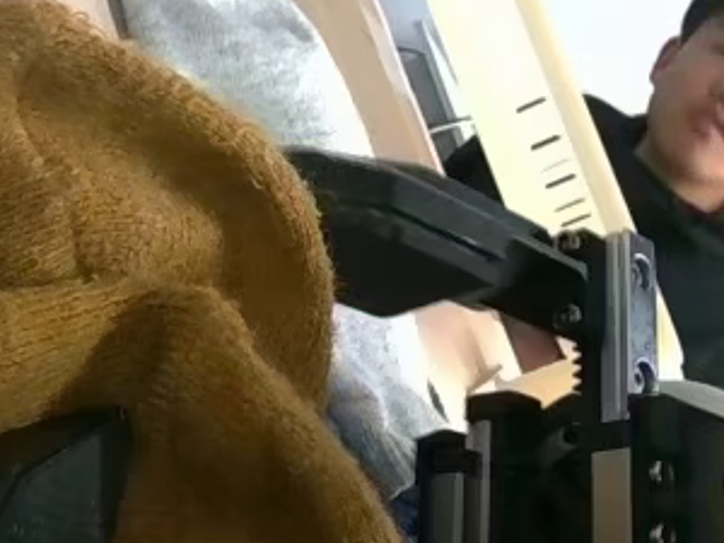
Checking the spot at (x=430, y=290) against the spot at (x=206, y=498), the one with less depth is the spot at (x=206, y=498).
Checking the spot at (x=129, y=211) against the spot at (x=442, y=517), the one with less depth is the spot at (x=129, y=211).
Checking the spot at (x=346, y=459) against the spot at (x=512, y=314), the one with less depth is the spot at (x=346, y=459).
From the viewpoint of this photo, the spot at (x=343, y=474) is 100 millimeters away.
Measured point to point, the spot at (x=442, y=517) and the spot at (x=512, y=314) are 40 millimeters apart.
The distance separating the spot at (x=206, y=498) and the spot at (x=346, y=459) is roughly 17 millimeters.
